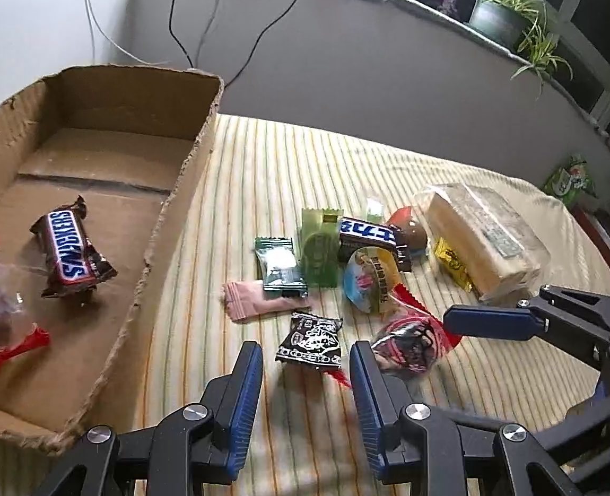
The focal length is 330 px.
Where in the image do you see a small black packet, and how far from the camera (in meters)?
[310,339], 0.148 meters

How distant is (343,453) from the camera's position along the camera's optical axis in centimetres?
12.7

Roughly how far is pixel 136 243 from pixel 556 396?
316 mm

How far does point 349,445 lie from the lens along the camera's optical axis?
13.0 centimetres

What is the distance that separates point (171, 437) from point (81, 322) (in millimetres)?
103

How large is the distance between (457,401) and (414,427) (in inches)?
4.67

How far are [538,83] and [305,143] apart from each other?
2.326 ft

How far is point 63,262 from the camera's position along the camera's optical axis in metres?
0.127

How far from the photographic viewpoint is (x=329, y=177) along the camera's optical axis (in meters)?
0.274

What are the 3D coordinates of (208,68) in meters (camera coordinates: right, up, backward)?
(-0.184, 0.346, -0.542)

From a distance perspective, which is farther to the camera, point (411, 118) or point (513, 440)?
point (411, 118)

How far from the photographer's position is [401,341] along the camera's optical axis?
143 mm

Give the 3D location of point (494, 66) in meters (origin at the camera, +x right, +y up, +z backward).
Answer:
(0.420, 0.414, -0.562)

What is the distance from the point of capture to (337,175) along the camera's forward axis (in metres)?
0.281

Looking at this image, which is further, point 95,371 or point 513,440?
point 95,371

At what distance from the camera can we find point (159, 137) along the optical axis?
25.0 cm

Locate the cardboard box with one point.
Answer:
(185, 169)

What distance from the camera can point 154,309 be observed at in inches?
5.25

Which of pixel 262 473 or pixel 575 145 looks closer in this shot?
pixel 262 473
